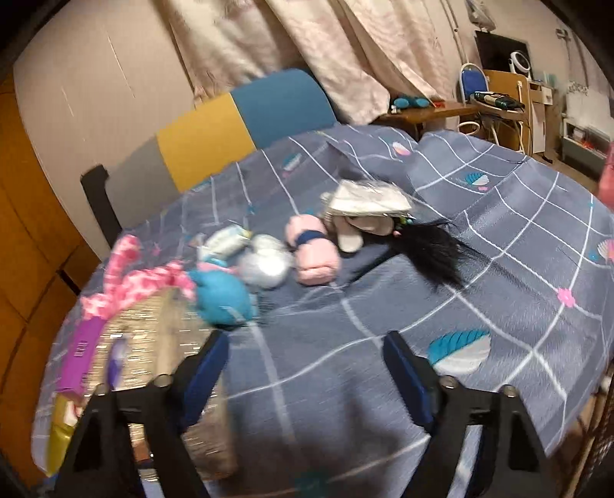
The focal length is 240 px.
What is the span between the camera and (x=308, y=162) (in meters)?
0.56

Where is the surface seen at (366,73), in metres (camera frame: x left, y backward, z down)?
(-0.283, -0.787, -0.901)

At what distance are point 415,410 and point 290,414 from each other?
0.459ft

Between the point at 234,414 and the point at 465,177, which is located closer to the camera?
the point at 234,414

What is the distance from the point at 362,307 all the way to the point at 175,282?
0.864 feet

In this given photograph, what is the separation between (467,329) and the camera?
174 mm

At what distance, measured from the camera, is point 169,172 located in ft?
2.72

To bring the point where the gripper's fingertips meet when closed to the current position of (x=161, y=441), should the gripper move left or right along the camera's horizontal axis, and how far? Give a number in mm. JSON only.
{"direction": "left", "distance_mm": 41}

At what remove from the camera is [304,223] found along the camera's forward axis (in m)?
0.33

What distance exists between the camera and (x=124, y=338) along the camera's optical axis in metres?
0.16

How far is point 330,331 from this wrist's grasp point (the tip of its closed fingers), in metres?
0.10

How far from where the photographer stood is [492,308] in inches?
6.88

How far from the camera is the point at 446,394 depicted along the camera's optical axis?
0.06m

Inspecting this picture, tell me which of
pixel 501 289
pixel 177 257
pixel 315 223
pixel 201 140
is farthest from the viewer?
pixel 201 140

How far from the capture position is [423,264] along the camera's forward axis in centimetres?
24.2

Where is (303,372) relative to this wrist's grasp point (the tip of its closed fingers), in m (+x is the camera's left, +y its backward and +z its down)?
(0.003, -0.073, 0.060)

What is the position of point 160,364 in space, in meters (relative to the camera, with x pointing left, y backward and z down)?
(0.102, -0.134, 0.069)

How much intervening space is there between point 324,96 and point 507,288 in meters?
1.00

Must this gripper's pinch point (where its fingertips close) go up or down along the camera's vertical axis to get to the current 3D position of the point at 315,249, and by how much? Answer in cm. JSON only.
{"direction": "up", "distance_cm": 5.9}

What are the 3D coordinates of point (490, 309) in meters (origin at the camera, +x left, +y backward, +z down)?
(-0.181, -0.176, 0.040)

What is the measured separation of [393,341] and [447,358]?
4.27 inches

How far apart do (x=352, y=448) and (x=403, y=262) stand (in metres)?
0.20

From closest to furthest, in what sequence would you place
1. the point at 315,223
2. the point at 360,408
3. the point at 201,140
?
the point at 360,408 → the point at 315,223 → the point at 201,140

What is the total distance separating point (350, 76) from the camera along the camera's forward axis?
773mm

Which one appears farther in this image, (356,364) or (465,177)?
(465,177)

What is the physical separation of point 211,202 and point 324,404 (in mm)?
659

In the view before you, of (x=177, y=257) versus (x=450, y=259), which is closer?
(x=450, y=259)
